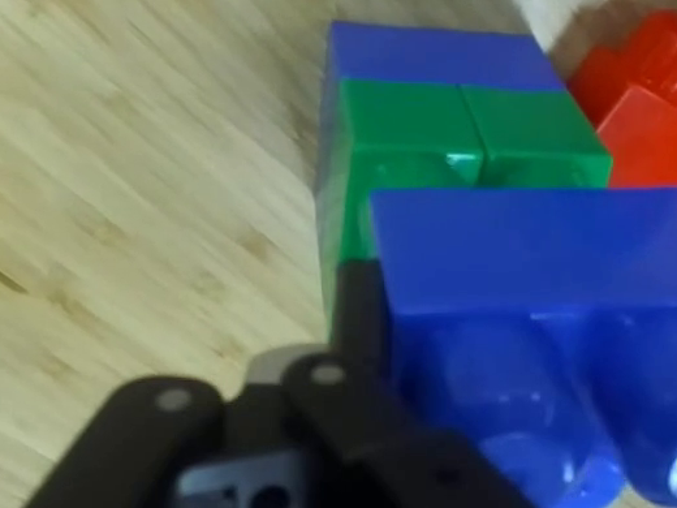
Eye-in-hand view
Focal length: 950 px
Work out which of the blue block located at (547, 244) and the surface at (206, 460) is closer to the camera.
The surface at (206, 460).
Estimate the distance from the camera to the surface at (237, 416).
122 mm.
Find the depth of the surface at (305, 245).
329 mm.
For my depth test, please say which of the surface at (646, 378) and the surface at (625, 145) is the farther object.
The surface at (625, 145).
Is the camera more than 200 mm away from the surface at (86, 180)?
Yep.
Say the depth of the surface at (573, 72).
294 mm.
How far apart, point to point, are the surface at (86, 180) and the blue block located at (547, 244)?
190 mm.
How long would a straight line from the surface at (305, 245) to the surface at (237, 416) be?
209 mm.
